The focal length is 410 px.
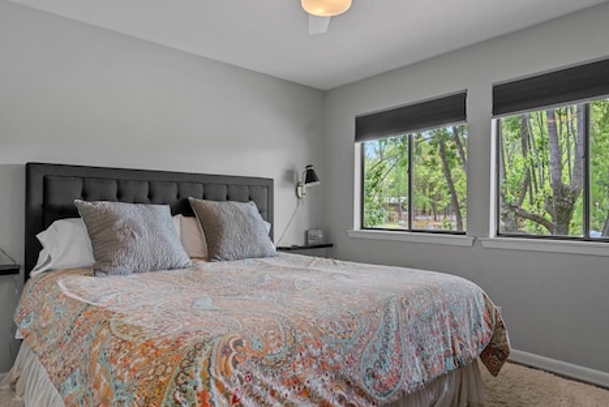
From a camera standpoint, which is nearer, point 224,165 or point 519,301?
point 519,301

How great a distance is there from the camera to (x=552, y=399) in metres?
2.38

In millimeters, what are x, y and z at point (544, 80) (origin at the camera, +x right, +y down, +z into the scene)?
(1758, -897, 3044)

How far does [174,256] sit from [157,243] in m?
0.14

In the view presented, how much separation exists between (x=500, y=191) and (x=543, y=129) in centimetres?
55

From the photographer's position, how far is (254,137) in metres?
4.11

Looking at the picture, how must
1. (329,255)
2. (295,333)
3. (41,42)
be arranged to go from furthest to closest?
(329,255), (41,42), (295,333)

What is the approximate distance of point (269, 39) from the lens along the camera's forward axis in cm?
336

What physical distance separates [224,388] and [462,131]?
10.5ft

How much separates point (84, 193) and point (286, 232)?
200 cm

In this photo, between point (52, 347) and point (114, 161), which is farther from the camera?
point (114, 161)

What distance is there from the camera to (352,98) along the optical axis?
445cm

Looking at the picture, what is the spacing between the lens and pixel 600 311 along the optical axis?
2.70 meters

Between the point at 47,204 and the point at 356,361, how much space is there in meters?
2.38

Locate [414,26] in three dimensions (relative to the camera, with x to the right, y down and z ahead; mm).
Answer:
(813, -1303, 3106)

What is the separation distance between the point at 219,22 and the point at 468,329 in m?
2.64

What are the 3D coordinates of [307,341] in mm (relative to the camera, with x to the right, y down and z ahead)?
(10, 486, 1417)

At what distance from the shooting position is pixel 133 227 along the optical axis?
2599mm

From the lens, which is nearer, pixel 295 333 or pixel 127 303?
pixel 295 333

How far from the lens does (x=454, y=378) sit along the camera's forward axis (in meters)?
2.20

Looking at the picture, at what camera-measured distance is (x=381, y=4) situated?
278cm

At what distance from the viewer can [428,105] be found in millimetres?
3806

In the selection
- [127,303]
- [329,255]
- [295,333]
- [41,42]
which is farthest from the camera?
[329,255]
